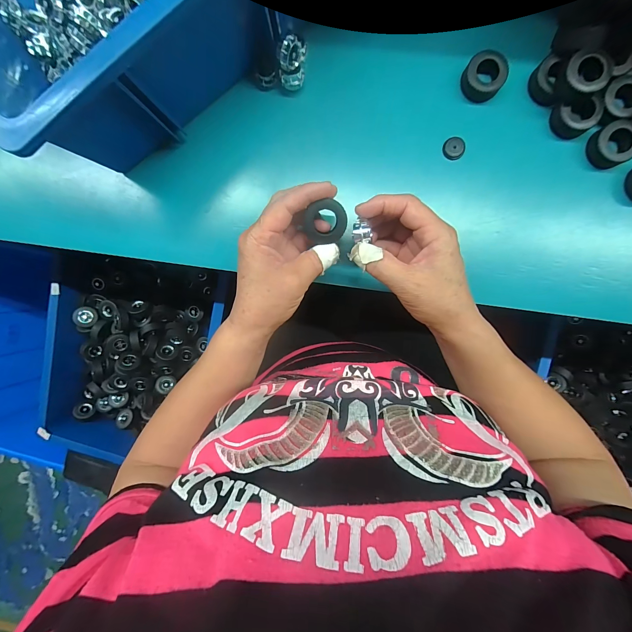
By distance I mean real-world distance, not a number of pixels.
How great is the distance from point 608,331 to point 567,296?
0.354 m

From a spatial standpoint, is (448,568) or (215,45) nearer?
(448,568)

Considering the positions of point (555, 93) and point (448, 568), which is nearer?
point (448, 568)

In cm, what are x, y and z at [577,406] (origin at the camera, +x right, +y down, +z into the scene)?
(45.1, 15.6, 49.4)

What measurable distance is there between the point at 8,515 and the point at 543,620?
2060 mm

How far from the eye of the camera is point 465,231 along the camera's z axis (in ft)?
0.966

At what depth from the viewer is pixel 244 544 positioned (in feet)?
0.476

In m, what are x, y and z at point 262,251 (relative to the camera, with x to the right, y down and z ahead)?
(-0.043, -0.052, 0.231)

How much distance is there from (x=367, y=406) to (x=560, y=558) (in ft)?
0.428

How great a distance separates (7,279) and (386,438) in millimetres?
1152

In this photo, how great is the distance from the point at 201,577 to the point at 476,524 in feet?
0.468

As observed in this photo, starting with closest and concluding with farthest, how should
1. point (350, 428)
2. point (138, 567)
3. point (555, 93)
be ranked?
point (138, 567) → point (350, 428) → point (555, 93)

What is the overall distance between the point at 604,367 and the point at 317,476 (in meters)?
0.613

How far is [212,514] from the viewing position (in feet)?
0.543

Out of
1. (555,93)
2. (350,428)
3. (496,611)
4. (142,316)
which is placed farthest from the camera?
(142,316)

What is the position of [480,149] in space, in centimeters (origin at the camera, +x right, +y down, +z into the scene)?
(17.1, -17.3, 29.9)

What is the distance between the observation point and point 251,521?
15.4cm

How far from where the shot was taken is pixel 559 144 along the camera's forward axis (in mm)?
289

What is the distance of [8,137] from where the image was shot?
0.203m

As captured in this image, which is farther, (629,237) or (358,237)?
(629,237)

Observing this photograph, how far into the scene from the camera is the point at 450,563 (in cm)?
13.5

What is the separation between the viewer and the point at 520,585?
135mm

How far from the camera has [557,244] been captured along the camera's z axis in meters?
0.291
